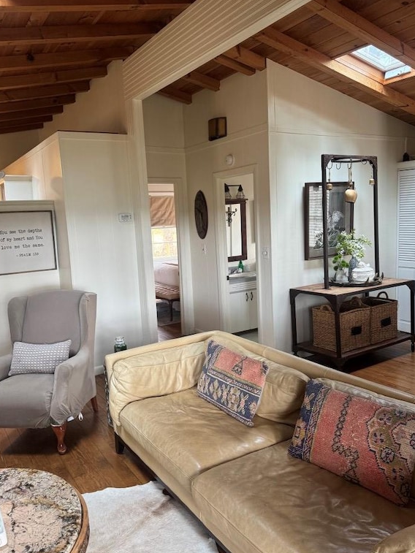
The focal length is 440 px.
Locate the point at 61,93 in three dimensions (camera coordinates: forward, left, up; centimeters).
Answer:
(500, 167, 208)

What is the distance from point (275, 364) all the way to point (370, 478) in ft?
2.84

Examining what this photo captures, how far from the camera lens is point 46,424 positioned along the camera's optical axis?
9.51 feet

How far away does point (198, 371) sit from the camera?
2.95 m

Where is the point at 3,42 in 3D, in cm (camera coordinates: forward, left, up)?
(324, 151, 173)

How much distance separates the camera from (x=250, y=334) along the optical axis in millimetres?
5639

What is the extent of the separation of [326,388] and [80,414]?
2.00 metres

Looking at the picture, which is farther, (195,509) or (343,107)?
(343,107)

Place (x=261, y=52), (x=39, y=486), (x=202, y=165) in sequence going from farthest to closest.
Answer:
(x=202, y=165), (x=261, y=52), (x=39, y=486)

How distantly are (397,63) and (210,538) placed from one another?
4.32 m

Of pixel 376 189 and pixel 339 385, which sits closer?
pixel 339 385

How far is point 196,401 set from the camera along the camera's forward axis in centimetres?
268

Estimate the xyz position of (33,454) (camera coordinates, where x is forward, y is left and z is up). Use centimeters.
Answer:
(299, 117, -120)

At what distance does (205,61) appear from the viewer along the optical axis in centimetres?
321

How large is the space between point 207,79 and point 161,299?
3.29 metres

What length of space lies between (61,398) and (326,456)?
5.81 feet

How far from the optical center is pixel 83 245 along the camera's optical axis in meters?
4.24

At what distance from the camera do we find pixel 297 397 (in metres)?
2.27

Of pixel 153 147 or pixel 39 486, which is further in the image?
pixel 153 147

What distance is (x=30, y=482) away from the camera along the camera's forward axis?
1.92 m

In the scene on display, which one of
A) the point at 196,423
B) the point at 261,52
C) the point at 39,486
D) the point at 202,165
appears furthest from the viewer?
the point at 202,165

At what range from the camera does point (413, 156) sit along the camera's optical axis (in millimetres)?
5359

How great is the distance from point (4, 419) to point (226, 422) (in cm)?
150
